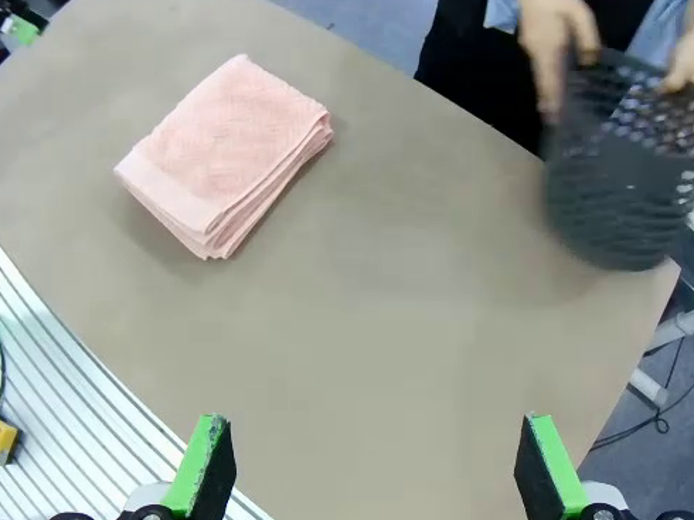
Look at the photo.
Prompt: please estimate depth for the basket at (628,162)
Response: Approximately 46.8 centimetres

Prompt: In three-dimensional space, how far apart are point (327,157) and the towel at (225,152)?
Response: Approximately 14.2 centimetres

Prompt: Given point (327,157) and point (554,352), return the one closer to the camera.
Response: Point (554,352)

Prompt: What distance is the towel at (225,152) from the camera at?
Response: Approximately 64.3 centimetres

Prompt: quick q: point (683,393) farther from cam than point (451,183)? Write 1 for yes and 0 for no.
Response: 1

